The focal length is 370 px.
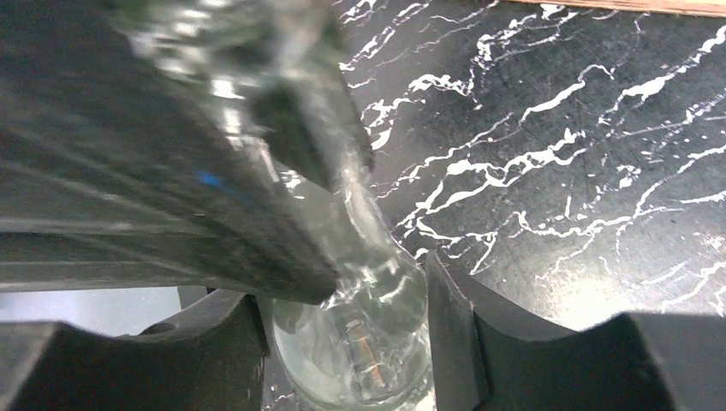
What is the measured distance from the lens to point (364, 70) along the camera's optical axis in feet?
1.394

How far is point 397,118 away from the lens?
1.275 feet

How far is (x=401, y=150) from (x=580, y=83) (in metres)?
0.170

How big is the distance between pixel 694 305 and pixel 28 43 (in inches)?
13.58

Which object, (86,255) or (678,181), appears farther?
(678,181)

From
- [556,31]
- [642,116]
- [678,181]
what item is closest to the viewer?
[678,181]

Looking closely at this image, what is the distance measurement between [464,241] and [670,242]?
0.480 ft

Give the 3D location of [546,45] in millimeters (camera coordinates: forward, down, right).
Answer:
(347, -154, 173)

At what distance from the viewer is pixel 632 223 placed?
278 millimetres

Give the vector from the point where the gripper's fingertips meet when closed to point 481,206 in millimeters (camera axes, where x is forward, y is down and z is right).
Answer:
(177, -20, 112)

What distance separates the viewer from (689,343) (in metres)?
0.032

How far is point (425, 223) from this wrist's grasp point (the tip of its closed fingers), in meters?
0.204

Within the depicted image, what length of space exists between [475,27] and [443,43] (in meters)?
0.035

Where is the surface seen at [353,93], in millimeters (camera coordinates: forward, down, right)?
(421, -131, -12)

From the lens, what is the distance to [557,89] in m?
0.331

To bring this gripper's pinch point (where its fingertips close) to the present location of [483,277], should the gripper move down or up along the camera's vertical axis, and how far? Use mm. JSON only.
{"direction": "down", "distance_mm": 39}

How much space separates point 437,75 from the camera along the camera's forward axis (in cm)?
38.5

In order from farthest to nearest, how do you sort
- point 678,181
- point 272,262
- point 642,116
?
point 642,116 > point 678,181 > point 272,262

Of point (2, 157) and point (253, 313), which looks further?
point (253, 313)

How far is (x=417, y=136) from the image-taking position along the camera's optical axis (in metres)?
0.373

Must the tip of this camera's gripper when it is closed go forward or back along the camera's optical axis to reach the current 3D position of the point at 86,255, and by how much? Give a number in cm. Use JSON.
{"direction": "back", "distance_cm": 8.3}

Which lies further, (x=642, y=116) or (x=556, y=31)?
(x=556, y=31)

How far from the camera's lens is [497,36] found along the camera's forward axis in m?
0.370

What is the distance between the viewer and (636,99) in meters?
0.303

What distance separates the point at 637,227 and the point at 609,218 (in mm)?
19

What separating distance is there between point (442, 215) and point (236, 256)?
11.29 inches

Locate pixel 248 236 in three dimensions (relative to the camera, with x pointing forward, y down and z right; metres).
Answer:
(0.061, 0.005, -0.019)
